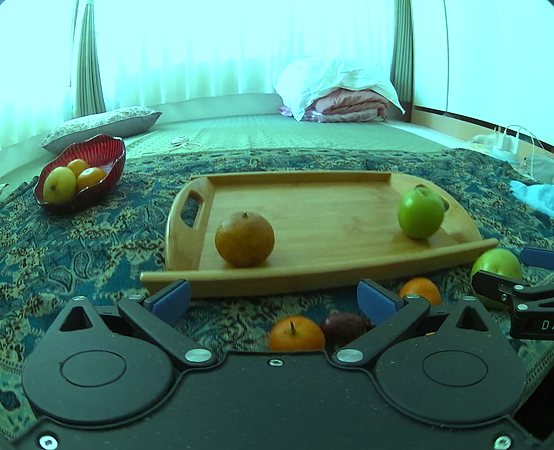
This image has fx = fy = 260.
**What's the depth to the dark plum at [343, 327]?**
About 0.158m from the camera.

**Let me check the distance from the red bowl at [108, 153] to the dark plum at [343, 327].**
Around 0.560m.

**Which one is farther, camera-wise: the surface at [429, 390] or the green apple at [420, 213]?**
The green apple at [420, 213], it's more distant.

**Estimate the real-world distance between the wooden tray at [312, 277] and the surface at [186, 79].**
1.662m

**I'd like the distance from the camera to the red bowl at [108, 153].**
Somewhere near 0.471m.

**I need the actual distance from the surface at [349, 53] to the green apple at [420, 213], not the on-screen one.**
~1.743m

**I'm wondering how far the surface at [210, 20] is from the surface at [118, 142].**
They're about 1.366m apart.

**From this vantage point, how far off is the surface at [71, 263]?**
The depth is 0.229m.

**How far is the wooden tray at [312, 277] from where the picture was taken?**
Roughly 0.198m from the viewpoint.

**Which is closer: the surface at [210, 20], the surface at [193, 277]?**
The surface at [193, 277] is closest.

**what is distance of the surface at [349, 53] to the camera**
The camera is 1.499m from the surface at [349, 53].

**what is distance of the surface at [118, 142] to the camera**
Around 0.449m.

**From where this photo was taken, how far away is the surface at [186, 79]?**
Looks like 1.424m.

